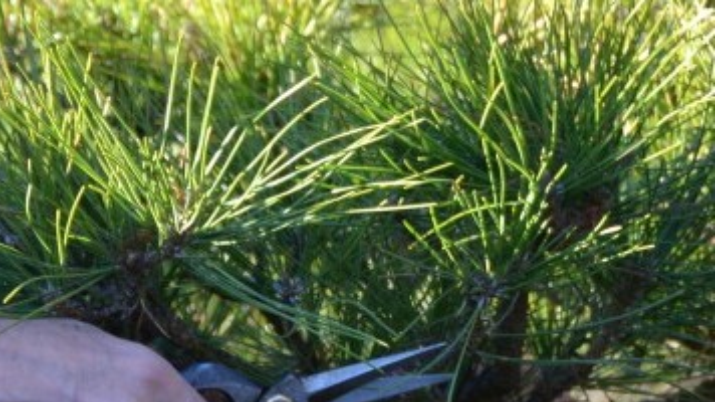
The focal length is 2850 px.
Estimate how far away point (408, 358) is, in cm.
102.2
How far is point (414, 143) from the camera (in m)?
1.001
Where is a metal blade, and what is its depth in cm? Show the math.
Location: (362, 372)
Edges: (306, 390), (444, 344)
Span in the image = sqrt((444 - 306)^2 + (390 - 344)^2) = 145 px
True span: about 5.3 cm
Distance = focal length * true span / span in the image = 2850 * 5.3 / 145 = 104.2 cm
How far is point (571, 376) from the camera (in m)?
1.067
